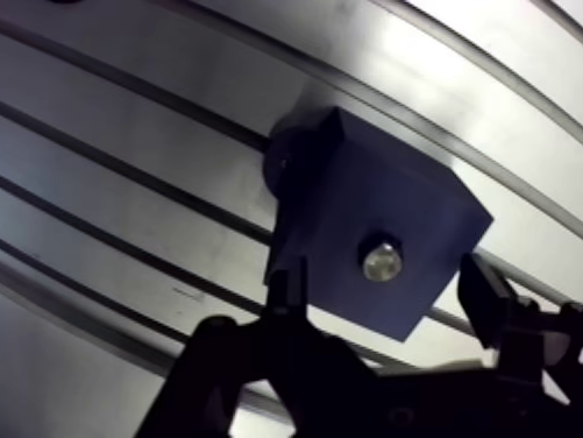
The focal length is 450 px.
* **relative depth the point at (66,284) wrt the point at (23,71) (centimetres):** 6.4
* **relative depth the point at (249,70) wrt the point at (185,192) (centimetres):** -3.7
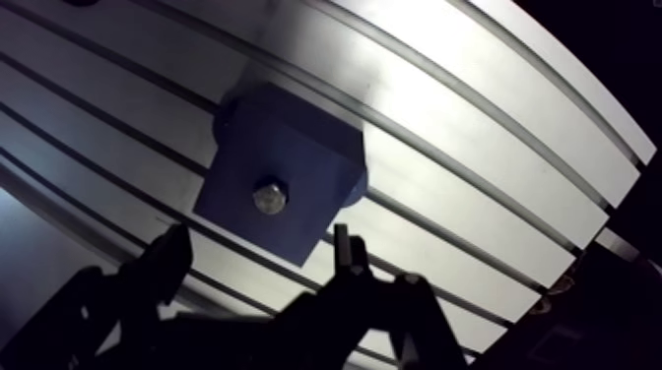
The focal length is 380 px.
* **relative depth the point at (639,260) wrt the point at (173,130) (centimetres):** 111.6
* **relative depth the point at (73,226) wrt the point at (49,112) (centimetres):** 4.7
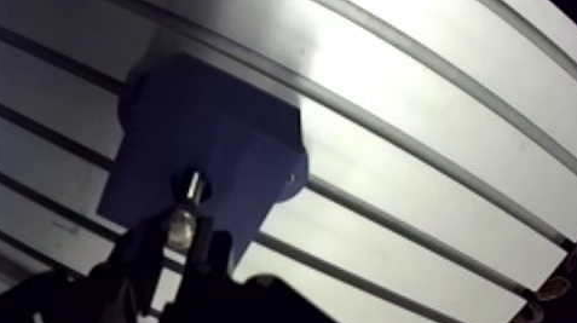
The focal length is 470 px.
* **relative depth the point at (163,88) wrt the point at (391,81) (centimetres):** -6.8
